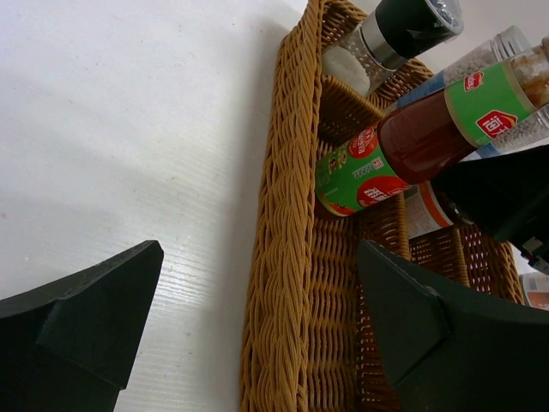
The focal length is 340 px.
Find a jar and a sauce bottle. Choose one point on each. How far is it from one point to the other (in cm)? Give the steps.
Jar: at (403, 29), depth: about 24.4 cm
Sauce bottle: at (425, 136), depth: about 19.9 cm
Difference across the image: about 8.9 cm
Depth difference = 24.4 - 19.9 = 4.5 cm
Distance = sqrt(difference across the image^2 + depth difference^2) = sqrt(8.9^2 + 4.5^2) = 10.0 cm
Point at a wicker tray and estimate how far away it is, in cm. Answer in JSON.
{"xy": [332, 373], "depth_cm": 23.9}
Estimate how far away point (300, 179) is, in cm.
21.1
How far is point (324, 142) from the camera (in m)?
0.321
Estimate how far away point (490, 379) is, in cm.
6.2
